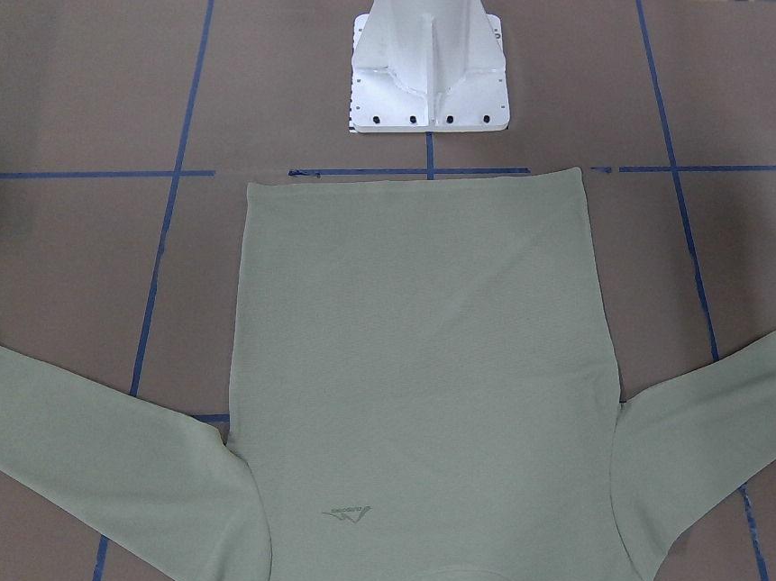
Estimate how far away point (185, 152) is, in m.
0.994
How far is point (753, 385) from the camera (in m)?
0.859
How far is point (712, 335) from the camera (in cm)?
89.9
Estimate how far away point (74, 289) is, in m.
0.884
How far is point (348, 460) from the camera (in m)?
0.801
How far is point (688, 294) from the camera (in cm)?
92.7
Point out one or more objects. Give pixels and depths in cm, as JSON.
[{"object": "olive green long-sleeve shirt", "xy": [421, 440], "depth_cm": 81.0}]
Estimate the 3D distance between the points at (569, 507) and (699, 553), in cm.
17.0
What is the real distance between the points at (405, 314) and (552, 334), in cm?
21.2
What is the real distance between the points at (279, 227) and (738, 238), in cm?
70.7
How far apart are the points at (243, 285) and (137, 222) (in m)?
0.203
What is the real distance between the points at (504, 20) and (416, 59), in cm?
26.4
